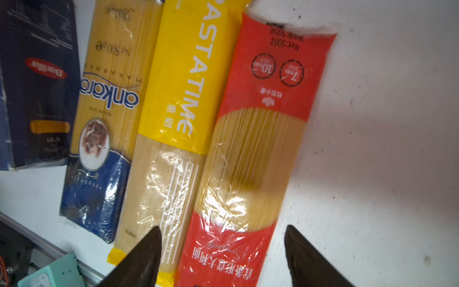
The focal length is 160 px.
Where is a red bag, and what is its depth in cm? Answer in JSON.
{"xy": [268, 112], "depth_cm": 15.0}
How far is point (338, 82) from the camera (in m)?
0.155
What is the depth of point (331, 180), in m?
0.160
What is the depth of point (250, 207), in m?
0.157
